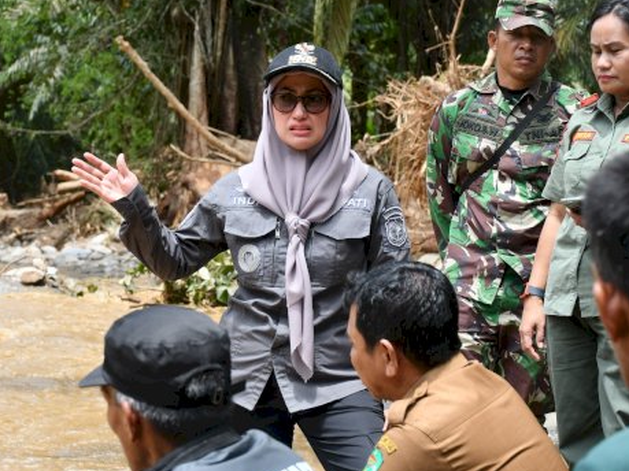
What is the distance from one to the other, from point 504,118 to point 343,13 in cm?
724

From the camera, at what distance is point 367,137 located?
11.0 meters

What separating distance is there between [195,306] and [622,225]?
390 inches

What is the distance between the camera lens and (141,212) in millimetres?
3806

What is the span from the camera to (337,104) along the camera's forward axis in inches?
157

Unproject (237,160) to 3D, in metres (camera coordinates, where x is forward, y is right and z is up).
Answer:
(13.93, -0.84, 0.81)

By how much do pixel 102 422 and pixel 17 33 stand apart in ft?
50.2

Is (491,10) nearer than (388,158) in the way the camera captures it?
No

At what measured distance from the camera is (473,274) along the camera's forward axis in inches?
179

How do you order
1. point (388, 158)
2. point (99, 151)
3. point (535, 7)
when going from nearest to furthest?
point (535, 7) < point (388, 158) < point (99, 151)

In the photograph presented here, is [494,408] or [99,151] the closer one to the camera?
[494,408]

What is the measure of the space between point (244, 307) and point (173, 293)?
7580mm

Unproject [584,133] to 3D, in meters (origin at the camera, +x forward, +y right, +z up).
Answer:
(3.97, 0.84, 0.32)

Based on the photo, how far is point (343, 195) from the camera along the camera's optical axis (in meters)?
3.93

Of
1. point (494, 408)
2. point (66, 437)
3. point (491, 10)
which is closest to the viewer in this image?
point (494, 408)

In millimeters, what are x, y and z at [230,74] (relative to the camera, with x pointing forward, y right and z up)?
(16467, -1078, 2077)

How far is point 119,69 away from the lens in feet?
60.4

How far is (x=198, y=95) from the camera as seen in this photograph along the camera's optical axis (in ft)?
52.6

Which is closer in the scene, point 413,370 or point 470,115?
point 413,370

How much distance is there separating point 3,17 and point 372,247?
19065mm

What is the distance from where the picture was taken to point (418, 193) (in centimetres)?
939

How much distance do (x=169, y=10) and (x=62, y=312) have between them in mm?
6370

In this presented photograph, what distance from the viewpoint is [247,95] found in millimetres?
16827
